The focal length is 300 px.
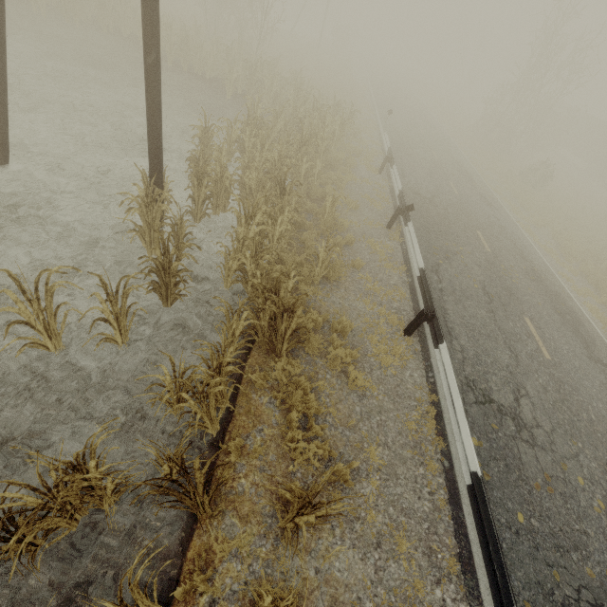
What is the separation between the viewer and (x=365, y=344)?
671 cm

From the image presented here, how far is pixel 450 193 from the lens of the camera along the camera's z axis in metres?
15.2

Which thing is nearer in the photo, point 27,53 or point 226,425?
point 226,425

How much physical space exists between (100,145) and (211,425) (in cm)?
934

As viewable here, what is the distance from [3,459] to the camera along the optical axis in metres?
3.83

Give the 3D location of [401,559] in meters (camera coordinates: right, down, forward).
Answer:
(1.36, 3.54, 4.21)

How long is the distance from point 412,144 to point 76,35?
18.7 m

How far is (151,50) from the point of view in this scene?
5.02 m

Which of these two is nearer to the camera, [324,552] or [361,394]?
[324,552]

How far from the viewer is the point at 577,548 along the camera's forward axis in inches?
191

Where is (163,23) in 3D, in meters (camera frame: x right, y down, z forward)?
(-7.16, -14.34, 15.53)

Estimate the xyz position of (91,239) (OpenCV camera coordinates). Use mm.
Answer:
(-4644, -1402, 6648)

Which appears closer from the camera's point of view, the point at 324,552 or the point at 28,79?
the point at 324,552

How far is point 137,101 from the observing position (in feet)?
38.9

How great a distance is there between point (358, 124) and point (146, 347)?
18757 millimetres

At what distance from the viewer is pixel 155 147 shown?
6105mm

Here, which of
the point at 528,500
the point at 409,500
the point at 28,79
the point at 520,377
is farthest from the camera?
the point at 28,79

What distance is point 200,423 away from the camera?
14.6 ft

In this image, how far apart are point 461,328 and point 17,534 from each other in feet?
27.9

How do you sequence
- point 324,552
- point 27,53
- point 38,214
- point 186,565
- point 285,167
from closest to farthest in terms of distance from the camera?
point 186,565
point 324,552
point 38,214
point 285,167
point 27,53

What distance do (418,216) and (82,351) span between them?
38.1 ft

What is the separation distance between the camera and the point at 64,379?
4641 mm
